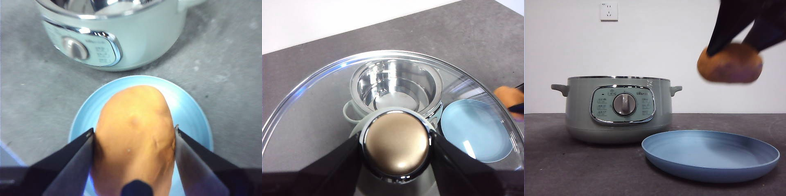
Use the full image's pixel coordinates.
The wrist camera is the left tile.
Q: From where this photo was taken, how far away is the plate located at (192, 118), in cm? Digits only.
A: 28.1
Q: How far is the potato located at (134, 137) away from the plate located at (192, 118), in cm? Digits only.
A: 20.0
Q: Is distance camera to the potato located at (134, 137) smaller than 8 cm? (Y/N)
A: N.
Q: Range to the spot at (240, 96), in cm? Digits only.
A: 30.2
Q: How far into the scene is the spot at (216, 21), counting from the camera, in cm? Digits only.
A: 36.7
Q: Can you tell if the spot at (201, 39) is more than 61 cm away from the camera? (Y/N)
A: N.
